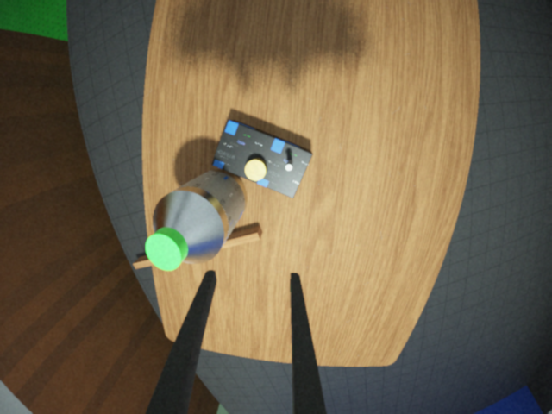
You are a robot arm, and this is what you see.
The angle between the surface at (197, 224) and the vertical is 37 deg.
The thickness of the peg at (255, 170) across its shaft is 2.0 centimeters.
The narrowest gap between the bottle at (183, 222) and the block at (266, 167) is 0.8 centimeters.
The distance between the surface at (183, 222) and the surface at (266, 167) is 10.2 centimeters.
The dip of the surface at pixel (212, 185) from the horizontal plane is 90 deg.
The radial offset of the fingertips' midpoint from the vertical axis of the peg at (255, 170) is 2.9 centimeters.
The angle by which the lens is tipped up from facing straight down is 19 deg.
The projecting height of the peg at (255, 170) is 1.3 centimeters.
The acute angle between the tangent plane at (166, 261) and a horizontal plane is 0 deg.
